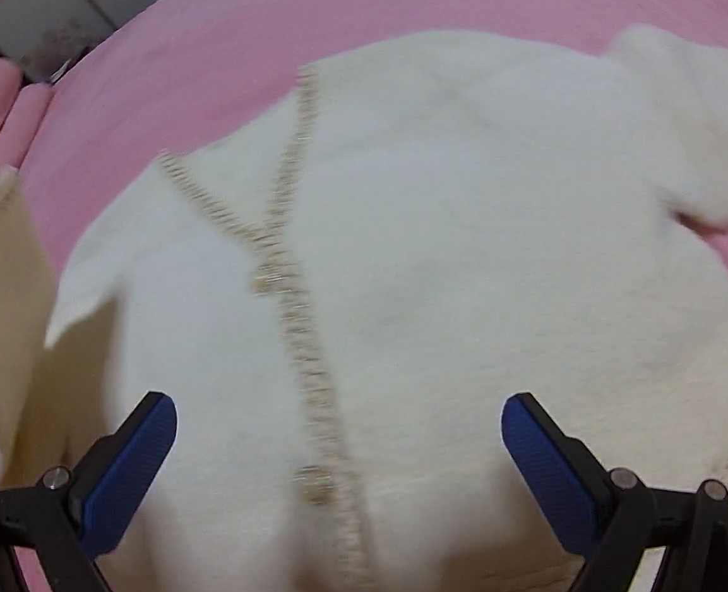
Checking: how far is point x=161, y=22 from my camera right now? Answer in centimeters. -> 67.5
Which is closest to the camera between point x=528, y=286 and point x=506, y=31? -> point x=528, y=286
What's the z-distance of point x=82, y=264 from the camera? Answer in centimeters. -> 32.0
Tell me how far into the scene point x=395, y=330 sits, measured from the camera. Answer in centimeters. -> 19.8
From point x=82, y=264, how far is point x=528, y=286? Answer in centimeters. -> 39.4
